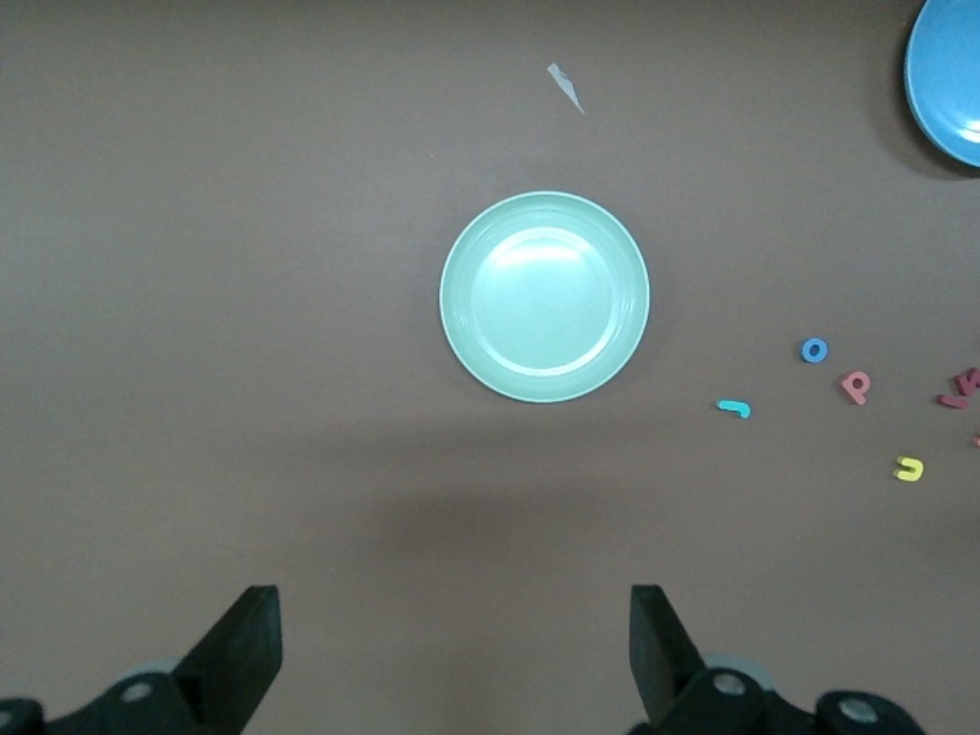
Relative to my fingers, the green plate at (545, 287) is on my right.
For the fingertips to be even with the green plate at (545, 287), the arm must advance 16.6 in.
